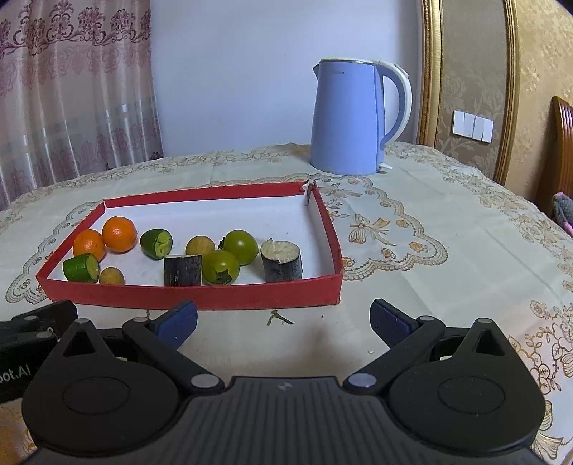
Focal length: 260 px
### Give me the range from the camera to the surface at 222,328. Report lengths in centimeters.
20.4

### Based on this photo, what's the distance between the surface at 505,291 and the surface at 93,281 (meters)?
0.443

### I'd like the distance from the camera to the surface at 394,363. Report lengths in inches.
2.4

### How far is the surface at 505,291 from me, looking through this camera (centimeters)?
21.8

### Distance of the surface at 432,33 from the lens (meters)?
0.609

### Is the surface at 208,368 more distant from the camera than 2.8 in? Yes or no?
yes

